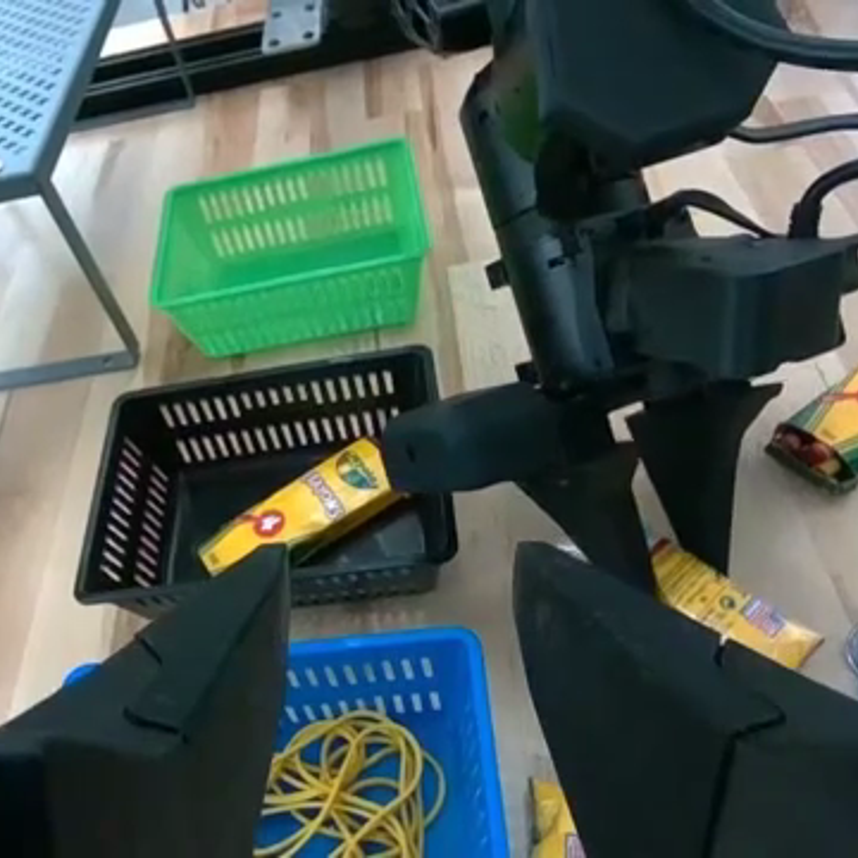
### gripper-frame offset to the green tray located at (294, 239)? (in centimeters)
Left 3.8 centimetres, up 0.5 centimetres, forward 41.0 centimetres.

